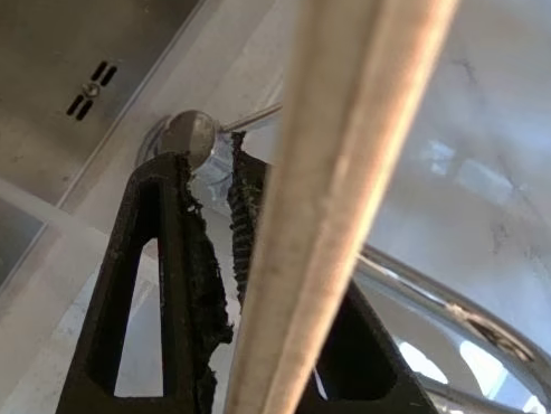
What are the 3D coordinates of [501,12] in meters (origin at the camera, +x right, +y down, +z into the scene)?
(0.187, -0.166, 0.654)

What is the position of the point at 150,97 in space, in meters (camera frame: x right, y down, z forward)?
(-0.094, -0.080, 0.521)

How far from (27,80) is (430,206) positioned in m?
0.328

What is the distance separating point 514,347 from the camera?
18.59 inches

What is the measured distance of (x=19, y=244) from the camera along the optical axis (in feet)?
1.577

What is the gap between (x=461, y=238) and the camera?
0.587 meters

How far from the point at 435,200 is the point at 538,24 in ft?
0.604

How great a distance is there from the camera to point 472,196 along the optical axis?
598 millimetres

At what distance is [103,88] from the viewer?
51.8cm

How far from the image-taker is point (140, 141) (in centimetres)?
52.1

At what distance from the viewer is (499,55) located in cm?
64.0

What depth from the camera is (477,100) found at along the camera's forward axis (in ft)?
2.053

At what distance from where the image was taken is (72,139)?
1.660ft

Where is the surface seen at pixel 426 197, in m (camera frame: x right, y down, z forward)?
(0.114, -0.008, 0.598)
